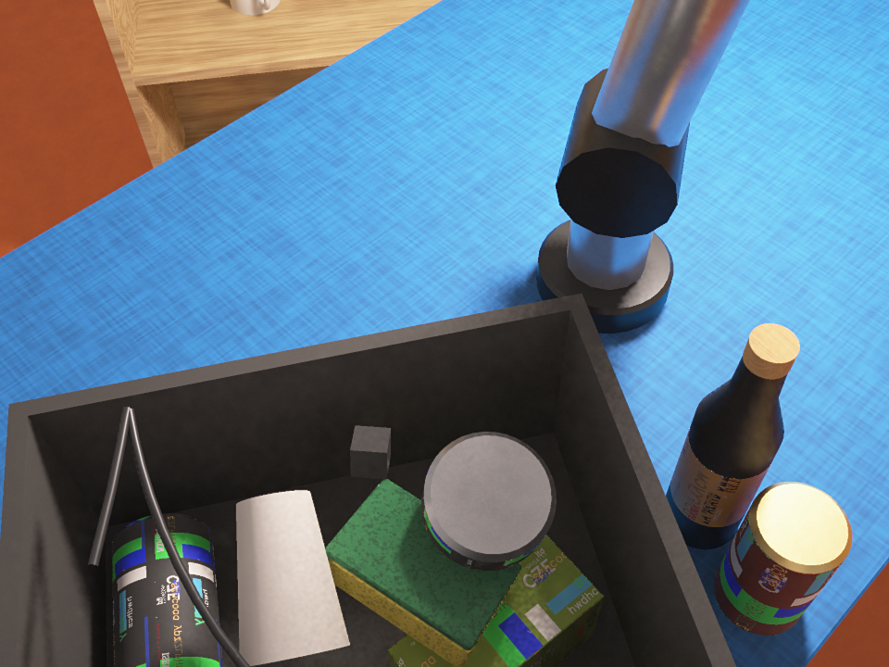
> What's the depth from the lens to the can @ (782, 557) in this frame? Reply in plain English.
The can @ (782, 557) sits about 603 mm away.
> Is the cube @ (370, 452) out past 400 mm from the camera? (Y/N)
Y
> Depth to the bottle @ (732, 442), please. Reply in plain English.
Somewhere near 620 mm.
